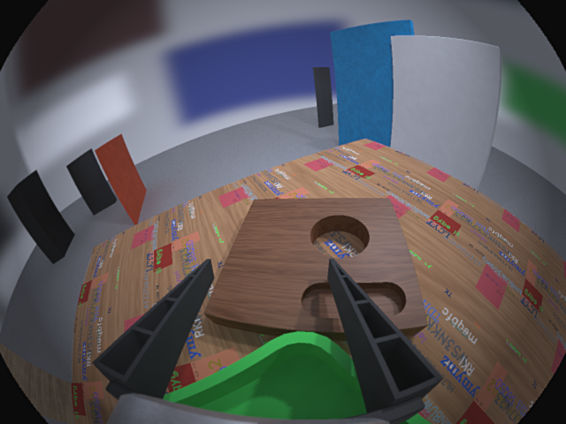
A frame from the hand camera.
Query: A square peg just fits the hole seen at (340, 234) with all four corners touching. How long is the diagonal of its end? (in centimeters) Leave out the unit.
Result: 5.3
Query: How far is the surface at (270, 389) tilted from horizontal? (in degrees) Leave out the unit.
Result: 0
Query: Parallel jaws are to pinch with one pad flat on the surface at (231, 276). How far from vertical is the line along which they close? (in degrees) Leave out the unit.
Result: 0
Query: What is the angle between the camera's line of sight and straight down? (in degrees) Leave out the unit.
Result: 52
